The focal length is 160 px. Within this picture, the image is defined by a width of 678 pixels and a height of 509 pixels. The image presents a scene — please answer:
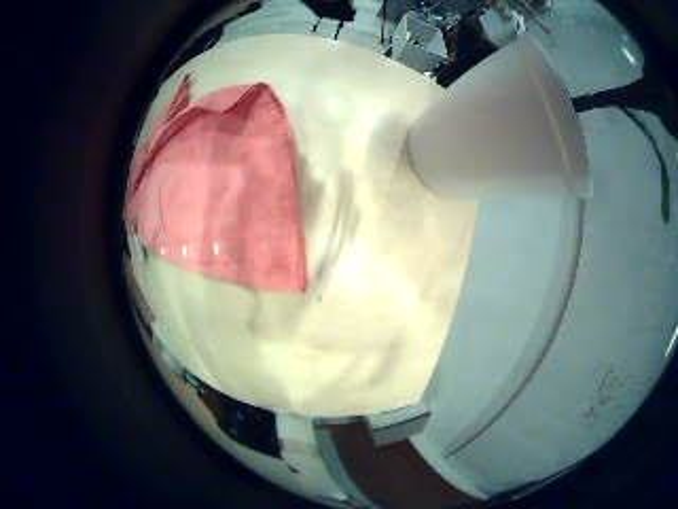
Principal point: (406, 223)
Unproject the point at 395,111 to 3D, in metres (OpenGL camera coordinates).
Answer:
(-0.019, 0.180, -0.220)

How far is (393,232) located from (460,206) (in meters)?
0.142

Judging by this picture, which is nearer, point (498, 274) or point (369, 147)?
point (369, 147)

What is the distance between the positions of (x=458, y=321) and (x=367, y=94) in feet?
3.311

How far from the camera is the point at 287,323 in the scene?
0.166 m

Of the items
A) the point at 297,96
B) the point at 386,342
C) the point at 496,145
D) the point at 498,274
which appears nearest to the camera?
the point at 496,145

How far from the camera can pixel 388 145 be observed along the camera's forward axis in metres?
0.221

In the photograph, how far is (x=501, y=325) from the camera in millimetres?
574

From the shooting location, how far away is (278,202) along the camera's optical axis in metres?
0.152

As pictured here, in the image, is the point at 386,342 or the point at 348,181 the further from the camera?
the point at 386,342

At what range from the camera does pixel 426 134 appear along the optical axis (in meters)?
0.183

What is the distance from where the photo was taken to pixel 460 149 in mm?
151

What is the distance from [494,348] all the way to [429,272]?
69.0cm

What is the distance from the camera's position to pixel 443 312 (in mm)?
291

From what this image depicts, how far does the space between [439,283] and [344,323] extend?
0.576ft

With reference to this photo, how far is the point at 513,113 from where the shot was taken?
0.092 m

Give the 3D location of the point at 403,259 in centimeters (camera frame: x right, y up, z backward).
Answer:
(-0.5, -5.5, -24.3)

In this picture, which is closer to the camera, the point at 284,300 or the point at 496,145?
the point at 496,145

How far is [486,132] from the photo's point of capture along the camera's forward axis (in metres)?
0.120

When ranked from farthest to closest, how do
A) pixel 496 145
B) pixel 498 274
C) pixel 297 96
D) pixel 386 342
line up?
pixel 498 274 → pixel 386 342 → pixel 297 96 → pixel 496 145

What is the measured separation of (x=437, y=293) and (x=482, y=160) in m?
0.237

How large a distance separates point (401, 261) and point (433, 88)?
1.090 feet

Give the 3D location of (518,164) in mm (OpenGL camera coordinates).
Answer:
(95, 51, -113)
